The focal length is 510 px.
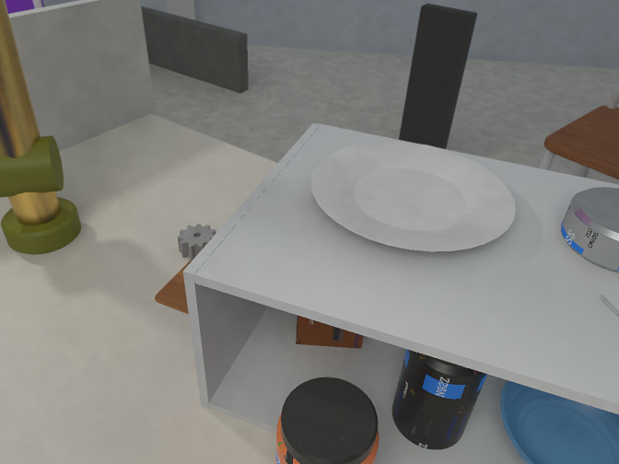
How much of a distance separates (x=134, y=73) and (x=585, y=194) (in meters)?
0.797

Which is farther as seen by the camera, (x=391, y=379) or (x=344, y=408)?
(x=391, y=379)

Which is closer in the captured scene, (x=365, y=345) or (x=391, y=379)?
(x=391, y=379)

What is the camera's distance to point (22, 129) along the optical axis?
0.580 metres

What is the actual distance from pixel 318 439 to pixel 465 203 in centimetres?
25.4

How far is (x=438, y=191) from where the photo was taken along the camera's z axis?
0.486 meters

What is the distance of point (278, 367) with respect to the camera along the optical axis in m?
0.518

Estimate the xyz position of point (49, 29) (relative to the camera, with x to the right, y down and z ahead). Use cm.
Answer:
(-40.1, -31.1, 77.3)

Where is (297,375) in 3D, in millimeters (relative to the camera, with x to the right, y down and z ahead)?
(-11, 144, 512)

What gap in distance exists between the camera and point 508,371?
32.6cm

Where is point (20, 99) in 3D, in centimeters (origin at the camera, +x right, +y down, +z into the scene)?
(-32.6, -14.9, 56.9)

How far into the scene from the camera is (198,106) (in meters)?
2.538

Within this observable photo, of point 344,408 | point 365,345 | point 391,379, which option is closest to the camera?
point 344,408

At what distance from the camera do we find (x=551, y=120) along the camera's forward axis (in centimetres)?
261.1

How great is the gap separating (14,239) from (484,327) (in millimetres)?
571

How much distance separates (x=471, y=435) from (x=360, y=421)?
0.170 meters

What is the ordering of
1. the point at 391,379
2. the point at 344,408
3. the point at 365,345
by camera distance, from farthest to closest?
1. the point at 365,345
2. the point at 391,379
3. the point at 344,408

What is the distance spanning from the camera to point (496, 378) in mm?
520

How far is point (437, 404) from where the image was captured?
0.411m

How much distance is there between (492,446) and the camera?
0.461m

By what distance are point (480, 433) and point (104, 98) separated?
802mm

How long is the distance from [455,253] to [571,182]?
0.637 ft
